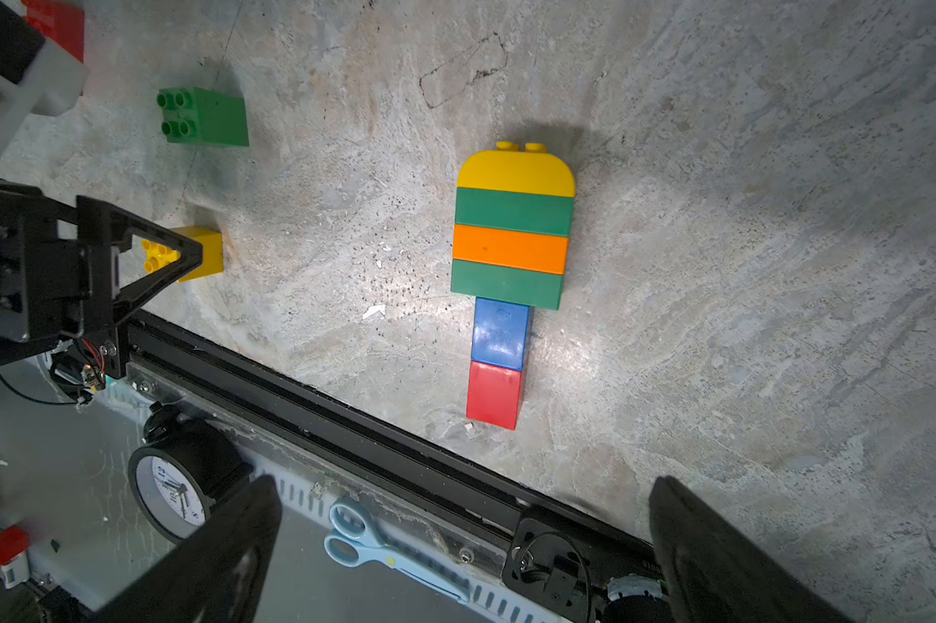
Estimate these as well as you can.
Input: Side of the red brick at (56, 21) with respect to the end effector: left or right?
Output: left
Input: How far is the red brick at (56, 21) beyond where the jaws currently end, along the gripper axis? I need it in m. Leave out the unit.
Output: 0.283
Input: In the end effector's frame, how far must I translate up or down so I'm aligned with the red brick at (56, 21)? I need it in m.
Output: 0.132 up
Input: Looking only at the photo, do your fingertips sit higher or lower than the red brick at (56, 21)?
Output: lower
